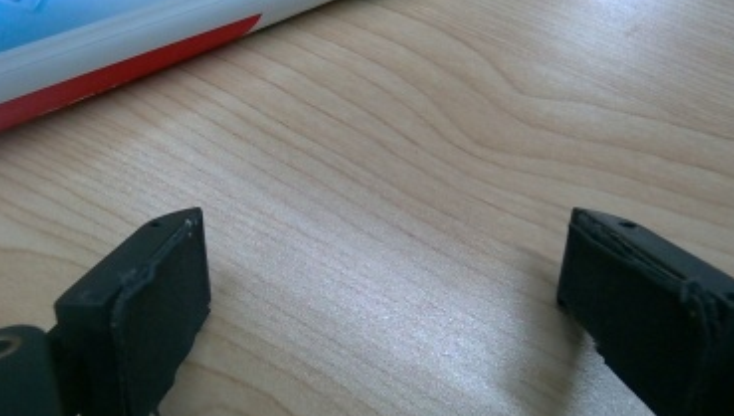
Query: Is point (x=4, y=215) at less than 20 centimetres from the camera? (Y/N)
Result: Y.
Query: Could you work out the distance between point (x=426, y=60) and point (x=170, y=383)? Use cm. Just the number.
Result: 11.5
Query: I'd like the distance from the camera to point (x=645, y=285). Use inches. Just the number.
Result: 2.7
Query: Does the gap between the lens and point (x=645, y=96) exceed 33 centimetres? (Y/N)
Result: N.
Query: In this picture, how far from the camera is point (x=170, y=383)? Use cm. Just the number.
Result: 7.1
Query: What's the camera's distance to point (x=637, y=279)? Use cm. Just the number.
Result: 6.9
